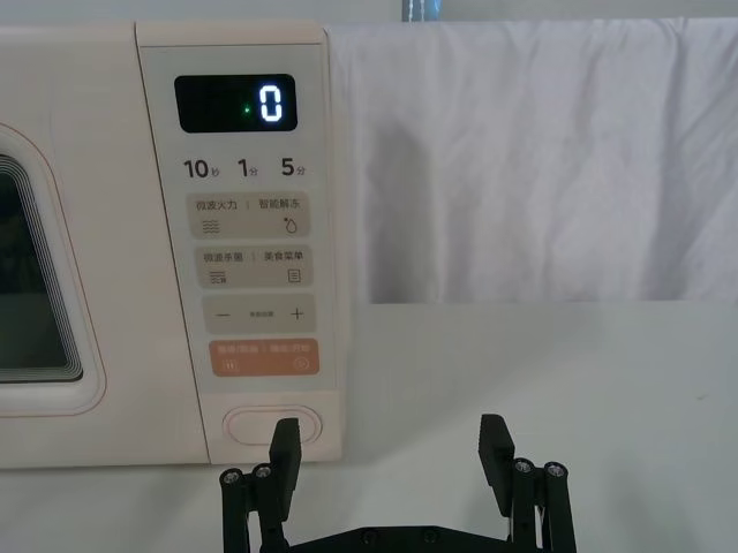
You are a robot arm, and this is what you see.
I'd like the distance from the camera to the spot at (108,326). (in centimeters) About 24.1 cm.
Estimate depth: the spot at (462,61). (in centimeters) About 50.4 cm.
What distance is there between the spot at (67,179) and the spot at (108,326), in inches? About 3.1 in.
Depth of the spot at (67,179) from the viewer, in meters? About 0.212 m.
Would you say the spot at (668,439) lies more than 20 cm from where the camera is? Yes.
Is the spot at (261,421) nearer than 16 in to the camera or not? Yes.
